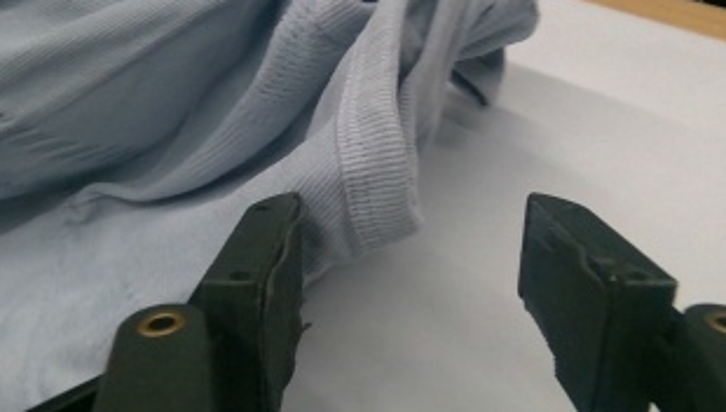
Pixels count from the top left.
### Need the closer of point (167, 115) and point (586, 265) to the camera.
point (586, 265)

### Is point (663, 122) or is point (258, 146) the farther one from the camera?
Point (663, 122) sits farther back.

### Estimate depth: the garment located at (108, 69). A rough figure will do.
Roughly 0.16 m.

### The garment located at (108, 69) is how far from point (258, 146)? A rough figure will do.
Looks like 0.05 m.

### Can you tell how far point (155, 261) is from the camera? A rough figure will do.
Somewhere near 0.17 m.

